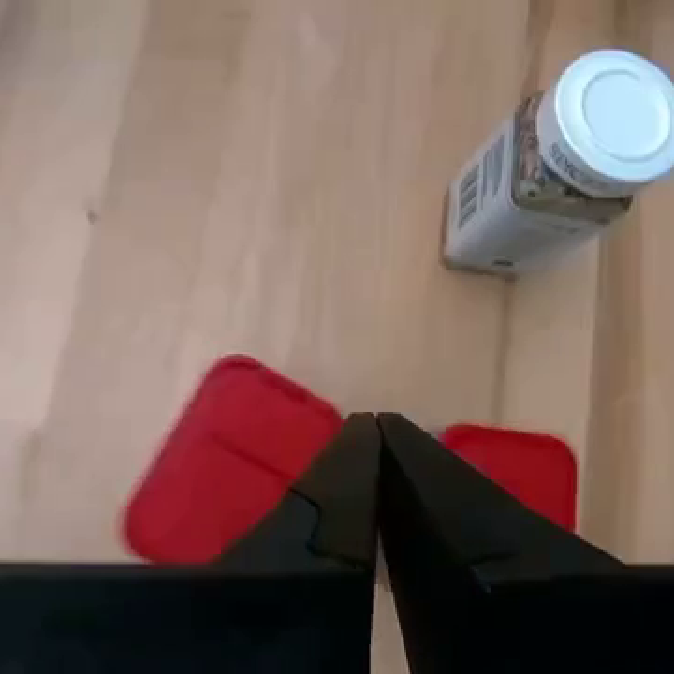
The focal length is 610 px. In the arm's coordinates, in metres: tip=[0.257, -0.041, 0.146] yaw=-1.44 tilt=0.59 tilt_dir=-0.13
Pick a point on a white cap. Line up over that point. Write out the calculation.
White cap: at (613, 109)
Where the gripper would land: (280, 467)
Gap right in the image ≈ 0.089 m
Gap up in the image ≈ 0.104 m
Image right, in the arm's axes = (cos(yaw), sin(yaw)) = (cos(-1.44), sin(-1.44)) = (0.130, -0.991)
Image up, in the arm's axes = (-sin(yaw), cos(yaw)) = (0.991, 0.130)
Move = gap right · image right + gap up · image up = 0.089 · (0.130, -0.991) + 0.104 · (0.991, 0.130) = (0.115, -0.075) m
Target = tip + move = (0.257, -0.041) + (0.115, -0.075) = (0.372, -0.116) m
Distance to move = √(0.115² + (-0.075)²) = 0.137 m
Lined up already (within 0.02 m)? 0.137 ≥ 0.02, so no
